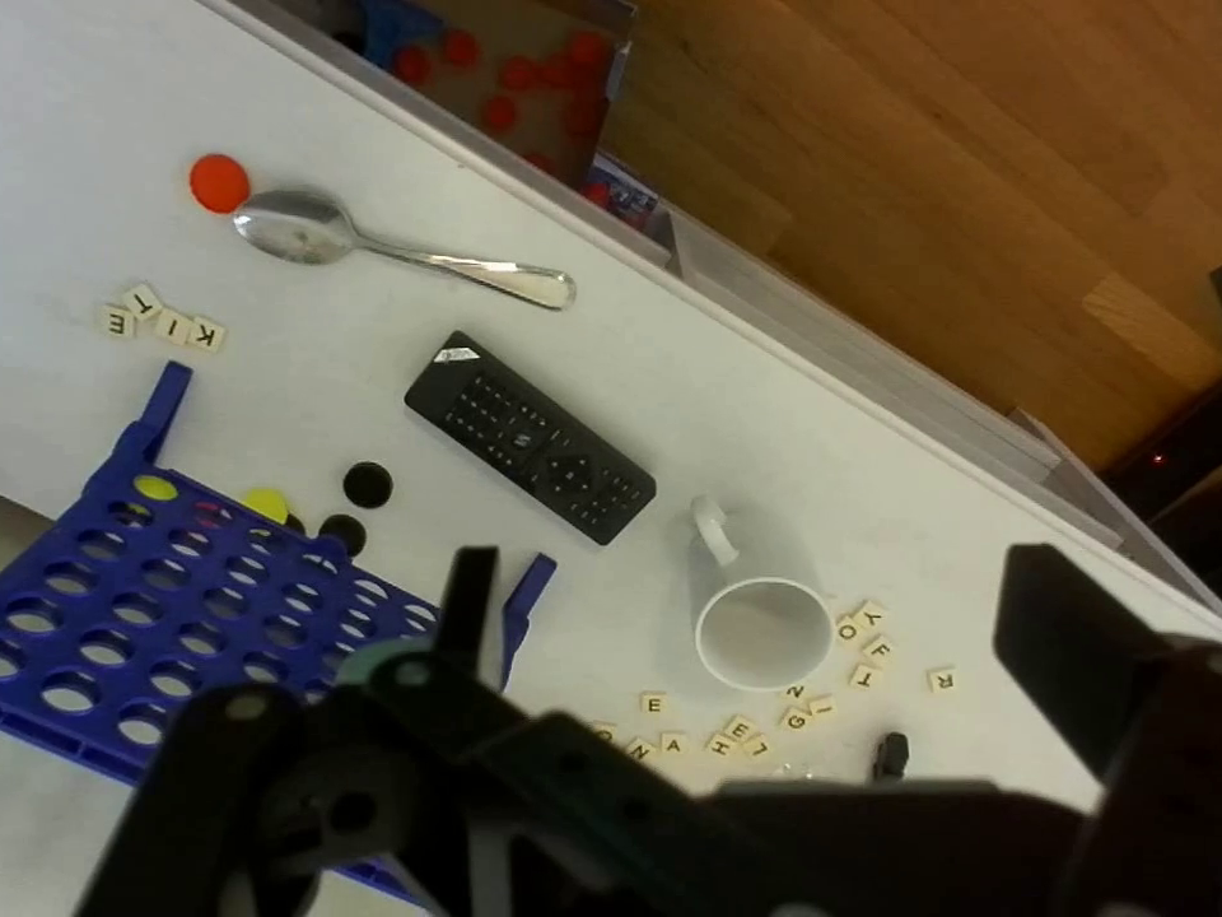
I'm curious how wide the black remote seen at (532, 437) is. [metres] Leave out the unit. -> 0.057
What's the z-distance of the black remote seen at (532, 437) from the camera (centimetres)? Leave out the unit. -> 57.4
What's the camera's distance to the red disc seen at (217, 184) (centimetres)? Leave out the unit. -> 53.4
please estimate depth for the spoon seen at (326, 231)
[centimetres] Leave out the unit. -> 52.5
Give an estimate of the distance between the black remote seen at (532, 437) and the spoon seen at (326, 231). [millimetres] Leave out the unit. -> 168
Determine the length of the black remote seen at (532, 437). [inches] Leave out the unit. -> 6.3
